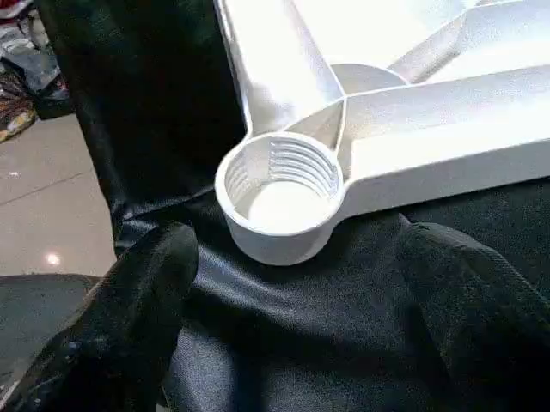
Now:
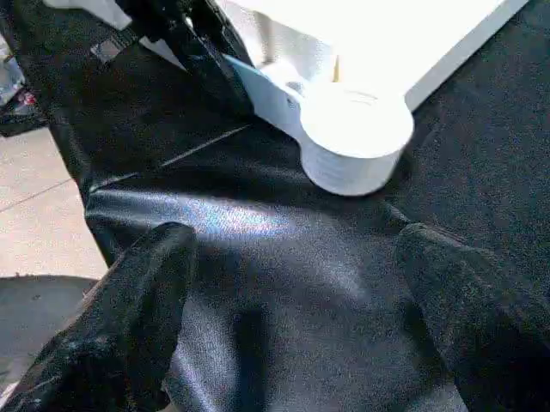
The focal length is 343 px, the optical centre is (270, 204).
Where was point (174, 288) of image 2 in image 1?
on the gripper
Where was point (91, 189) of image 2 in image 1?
moved
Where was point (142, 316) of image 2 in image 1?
on the gripper
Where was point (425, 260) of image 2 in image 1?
on the gripper
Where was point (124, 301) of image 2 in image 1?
on the gripper
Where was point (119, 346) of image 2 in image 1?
on the gripper
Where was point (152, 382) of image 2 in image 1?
on the gripper
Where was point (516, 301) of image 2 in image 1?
on the gripper
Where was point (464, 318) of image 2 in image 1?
on the gripper
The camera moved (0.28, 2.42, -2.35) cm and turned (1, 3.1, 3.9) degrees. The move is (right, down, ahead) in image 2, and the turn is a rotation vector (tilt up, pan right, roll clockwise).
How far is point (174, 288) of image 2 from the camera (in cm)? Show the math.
Match in image 1: it moves with the camera, so can't triangulate
Depth by eye ≈ 8.1 cm
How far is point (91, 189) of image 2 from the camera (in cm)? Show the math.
Match in image 1: it moved, so can't triangulate
Depth by eye ≈ 19.6 cm
